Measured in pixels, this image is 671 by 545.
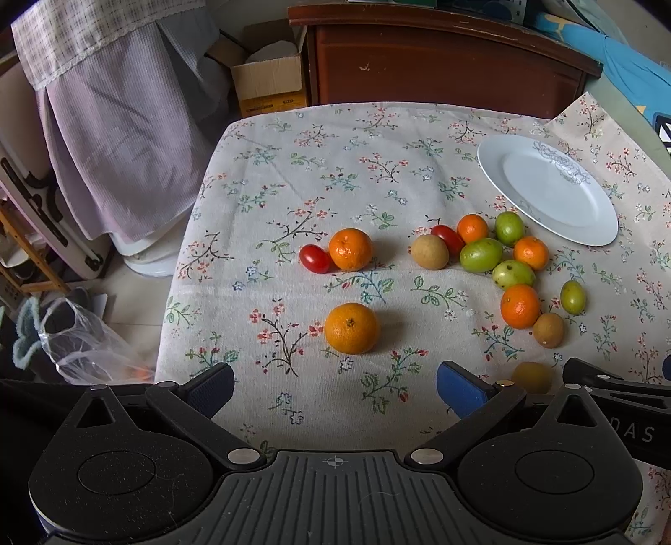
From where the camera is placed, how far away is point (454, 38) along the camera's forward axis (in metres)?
0.298

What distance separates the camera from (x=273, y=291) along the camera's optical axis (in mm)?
237

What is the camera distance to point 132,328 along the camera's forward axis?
1.941 ft

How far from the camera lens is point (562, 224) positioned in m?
0.267

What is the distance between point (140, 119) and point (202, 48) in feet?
0.539

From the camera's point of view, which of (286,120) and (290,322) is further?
(286,120)

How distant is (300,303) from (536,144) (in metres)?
0.399

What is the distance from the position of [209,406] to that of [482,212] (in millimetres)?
290

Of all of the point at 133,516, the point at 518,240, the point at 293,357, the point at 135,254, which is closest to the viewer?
the point at 133,516

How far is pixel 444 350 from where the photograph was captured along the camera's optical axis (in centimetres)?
20.5

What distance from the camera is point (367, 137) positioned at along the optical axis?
0.360 meters

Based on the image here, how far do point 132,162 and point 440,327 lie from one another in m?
0.551

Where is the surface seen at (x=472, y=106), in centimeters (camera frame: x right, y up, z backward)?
(21.2, 28.6, -39.6)

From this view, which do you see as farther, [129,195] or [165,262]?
[165,262]

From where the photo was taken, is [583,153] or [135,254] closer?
[583,153]

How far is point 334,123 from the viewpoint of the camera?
1.249 feet

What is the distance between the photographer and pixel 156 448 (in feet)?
0.183

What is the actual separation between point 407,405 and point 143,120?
0.554 m

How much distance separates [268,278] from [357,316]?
8.9 cm

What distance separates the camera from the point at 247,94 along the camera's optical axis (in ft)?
1.541

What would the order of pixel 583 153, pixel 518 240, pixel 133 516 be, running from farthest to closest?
1. pixel 583 153
2. pixel 518 240
3. pixel 133 516

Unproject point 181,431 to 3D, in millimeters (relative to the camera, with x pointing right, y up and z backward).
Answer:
(-39, -36, -67)

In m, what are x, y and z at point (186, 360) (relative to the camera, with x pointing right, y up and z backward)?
(-0.106, -0.050, -0.200)
